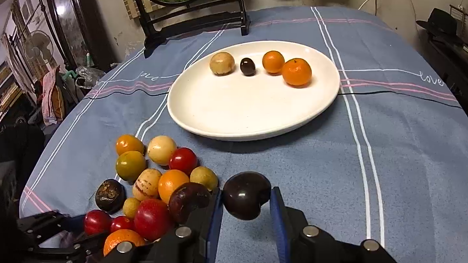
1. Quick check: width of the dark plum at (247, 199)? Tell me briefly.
Edge to edge, the dark plum at (247, 199) spans 2.6cm.
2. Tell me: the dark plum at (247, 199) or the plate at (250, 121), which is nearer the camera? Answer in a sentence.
Looking at the dark plum at (247, 199) and the plate at (250, 121), what sits nearer the lens is the dark plum.
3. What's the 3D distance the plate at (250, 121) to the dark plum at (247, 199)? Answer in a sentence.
The real-world distance between the plate at (250, 121) and the dark plum at (247, 199) is approximately 15.9cm.
